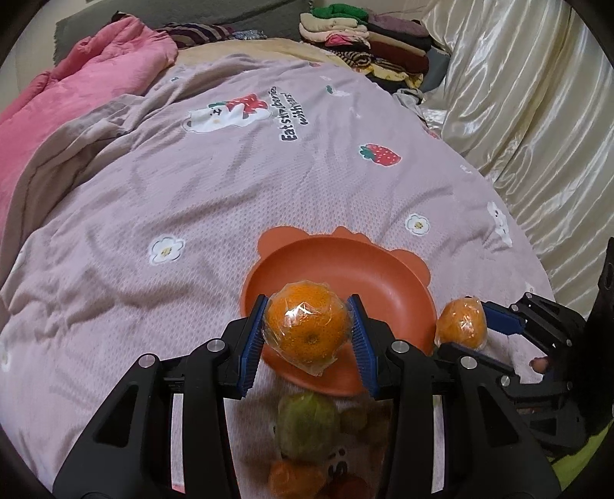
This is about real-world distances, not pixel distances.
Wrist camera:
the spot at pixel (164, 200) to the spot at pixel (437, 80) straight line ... 1861 mm.
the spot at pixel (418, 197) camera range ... 285 mm.
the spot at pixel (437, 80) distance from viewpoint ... 1192 mm.
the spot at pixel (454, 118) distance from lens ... 1026 mm.
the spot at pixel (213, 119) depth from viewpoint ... 319 mm.
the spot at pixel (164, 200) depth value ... 202 mm.
